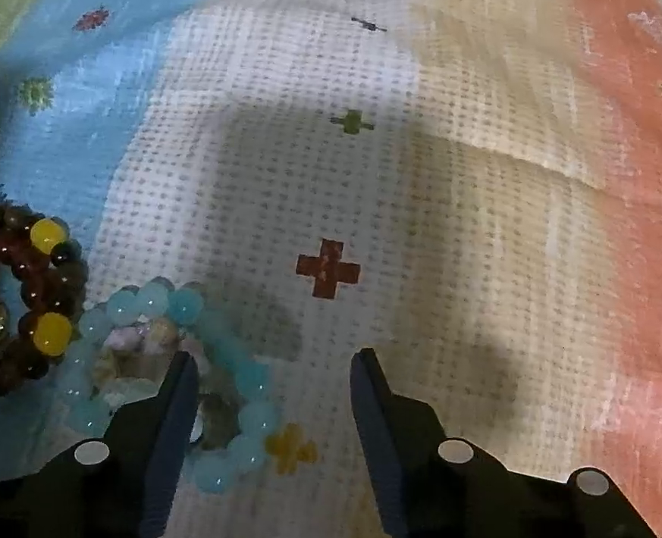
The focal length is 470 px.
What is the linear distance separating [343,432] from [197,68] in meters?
0.152

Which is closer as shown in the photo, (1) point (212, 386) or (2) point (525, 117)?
(1) point (212, 386)

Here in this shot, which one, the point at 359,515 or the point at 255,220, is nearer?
the point at 359,515

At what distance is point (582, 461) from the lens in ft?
0.451

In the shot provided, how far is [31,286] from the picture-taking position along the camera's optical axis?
0.141m

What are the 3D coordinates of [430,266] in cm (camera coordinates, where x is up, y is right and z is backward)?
(0.1, 3.3, -15.5)

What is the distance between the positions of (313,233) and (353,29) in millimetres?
99

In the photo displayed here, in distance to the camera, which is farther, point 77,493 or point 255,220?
point 255,220

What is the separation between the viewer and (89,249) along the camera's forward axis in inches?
5.94

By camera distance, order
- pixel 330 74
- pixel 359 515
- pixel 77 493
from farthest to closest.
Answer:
pixel 330 74
pixel 359 515
pixel 77 493

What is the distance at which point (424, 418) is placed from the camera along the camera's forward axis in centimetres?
9.2

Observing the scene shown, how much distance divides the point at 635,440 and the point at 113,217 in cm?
21.3

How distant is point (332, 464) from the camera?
132 millimetres

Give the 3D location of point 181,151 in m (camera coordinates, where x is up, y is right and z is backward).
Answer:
(0.044, -0.055, -0.164)

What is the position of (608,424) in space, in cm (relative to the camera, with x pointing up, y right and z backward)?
(-5.7, 10.3, -14.2)

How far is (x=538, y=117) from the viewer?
0.180 m

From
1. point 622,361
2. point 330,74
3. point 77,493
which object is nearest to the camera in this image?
point 77,493

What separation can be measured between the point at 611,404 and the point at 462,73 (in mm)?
145

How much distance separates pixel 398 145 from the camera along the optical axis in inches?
6.62

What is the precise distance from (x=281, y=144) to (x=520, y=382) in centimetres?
11.9

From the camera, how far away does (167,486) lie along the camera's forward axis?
0.082 meters

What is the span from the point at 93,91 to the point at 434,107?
0.145 meters

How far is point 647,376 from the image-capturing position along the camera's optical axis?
0.488ft
